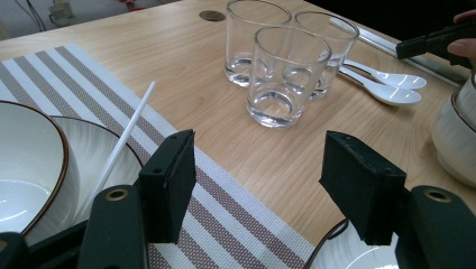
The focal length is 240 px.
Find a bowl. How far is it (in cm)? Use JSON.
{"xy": [454, 133], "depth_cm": 22.3}
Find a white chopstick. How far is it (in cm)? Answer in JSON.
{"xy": [109, 164], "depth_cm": 16.8}
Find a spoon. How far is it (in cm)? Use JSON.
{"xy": [395, 96], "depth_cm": 31.3}
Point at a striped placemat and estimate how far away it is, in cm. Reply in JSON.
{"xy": [235, 237], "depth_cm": 18.3}
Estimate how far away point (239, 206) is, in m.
0.20
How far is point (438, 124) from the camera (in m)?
0.24
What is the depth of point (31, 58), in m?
0.30
